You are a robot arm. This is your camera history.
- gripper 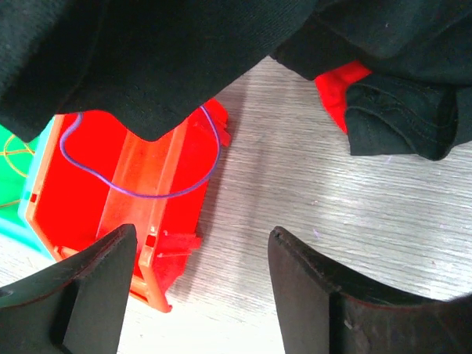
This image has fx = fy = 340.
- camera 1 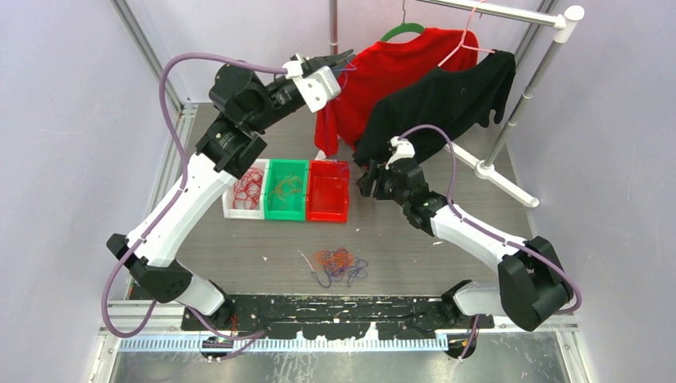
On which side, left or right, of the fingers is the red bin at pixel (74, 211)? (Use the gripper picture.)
Left, judging by the image.

